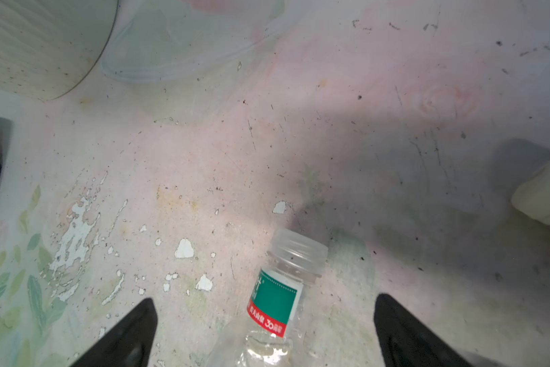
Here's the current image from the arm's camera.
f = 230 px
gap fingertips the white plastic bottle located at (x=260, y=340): 5 inches
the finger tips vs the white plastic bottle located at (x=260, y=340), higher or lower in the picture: higher
